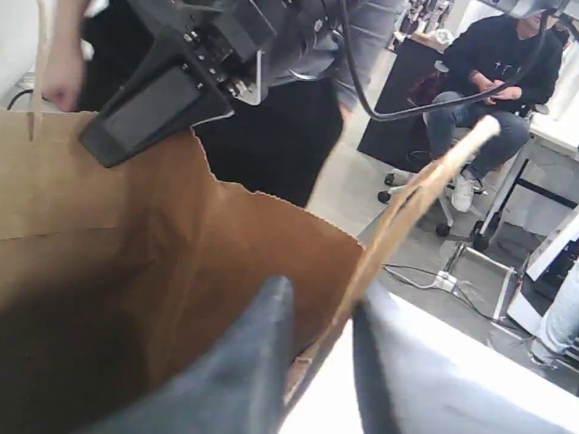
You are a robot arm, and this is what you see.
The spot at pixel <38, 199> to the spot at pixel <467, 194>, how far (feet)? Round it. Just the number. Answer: 10
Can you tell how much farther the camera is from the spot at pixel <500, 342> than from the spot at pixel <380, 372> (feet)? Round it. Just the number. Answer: 7
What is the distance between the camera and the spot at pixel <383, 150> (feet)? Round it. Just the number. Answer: 12
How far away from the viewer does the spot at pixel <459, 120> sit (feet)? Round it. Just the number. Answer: 9
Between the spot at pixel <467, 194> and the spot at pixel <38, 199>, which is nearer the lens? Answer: spot at pixel <38, 199>
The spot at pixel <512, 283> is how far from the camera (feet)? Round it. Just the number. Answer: 9
